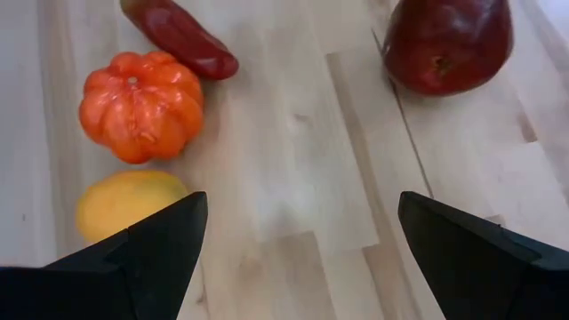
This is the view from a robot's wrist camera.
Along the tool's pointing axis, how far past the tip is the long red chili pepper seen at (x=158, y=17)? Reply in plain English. 6.1 in from the fingertips.
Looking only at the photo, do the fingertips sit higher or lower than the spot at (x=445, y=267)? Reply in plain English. In the photo, the fingertips appear higher than the spot at (x=445, y=267).
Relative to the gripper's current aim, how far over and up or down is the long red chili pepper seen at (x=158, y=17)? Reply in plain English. 4.3 in left and 3.1 in up to line up with the long red chili pepper seen at (x=158, y=17).
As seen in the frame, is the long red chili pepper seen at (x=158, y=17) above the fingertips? Yes.
